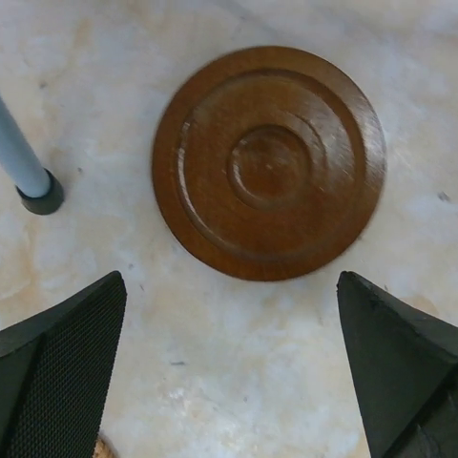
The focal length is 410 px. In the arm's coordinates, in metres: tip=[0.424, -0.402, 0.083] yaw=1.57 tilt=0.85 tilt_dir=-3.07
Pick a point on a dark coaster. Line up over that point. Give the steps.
Dark coaster: at (267, 166)
Where the gripper would land: (239, 266)
Gap right in the image ≈ 0.013 m
Gap up in the image ≈ 0.048 m
Image right, in the arm's axes = (cos(yaw), sin(yaw)) = (cos(1.57), sin(1.57)) = (0.001, 1.000)
Image up, in the arm's axes = (-sin(yaw), cos(yaw)) = (-1.000, 0.001)
Move = gap right * image right + gap up * image up = 0.013 * (0.001, 1.000) + 0.048 * (-1.000, 0.001) = (-0.048, 0.013) m
Goal = tip + move = (0.424, -0.402) + (-0.048, 0.013) = (0.376, -0.389) m
Distance to move = sqrt((-0.048)^2 + 0.013^2) = 0.050 m
Lined up before moving (within 0.02 m)? 0.050 >= 0.02, so no
